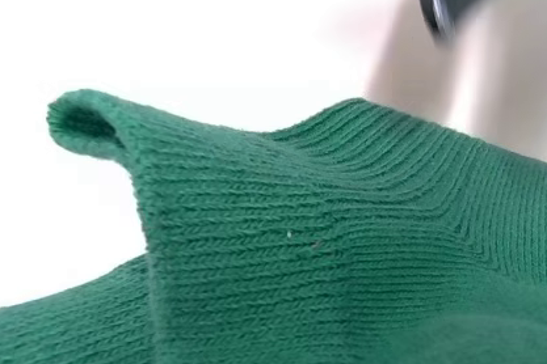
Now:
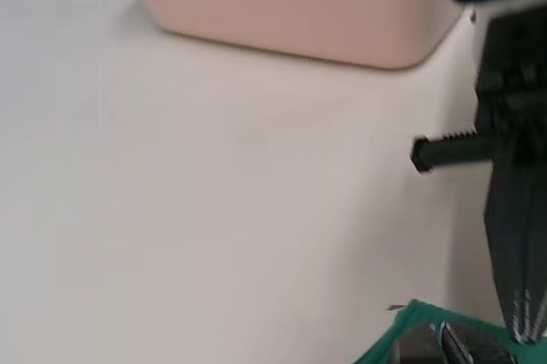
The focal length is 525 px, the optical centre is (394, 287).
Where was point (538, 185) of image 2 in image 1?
out of view
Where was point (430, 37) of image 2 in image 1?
out of view
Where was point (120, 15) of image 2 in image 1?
out of view
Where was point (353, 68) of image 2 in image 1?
out of view
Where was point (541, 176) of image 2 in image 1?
out of view
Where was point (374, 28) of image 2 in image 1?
out of view
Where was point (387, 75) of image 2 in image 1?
out of view
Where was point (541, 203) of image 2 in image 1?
out of view
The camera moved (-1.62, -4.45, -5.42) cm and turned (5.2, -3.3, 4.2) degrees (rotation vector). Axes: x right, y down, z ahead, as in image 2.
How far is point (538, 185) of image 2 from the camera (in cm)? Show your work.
In image 1: out of view, so can't triangulate
Estimated depth ≈ 14.9 cm
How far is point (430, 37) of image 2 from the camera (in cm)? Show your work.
In image 1: out of view, so can't triangulate
Estimated depth ≈ 33.9 cm
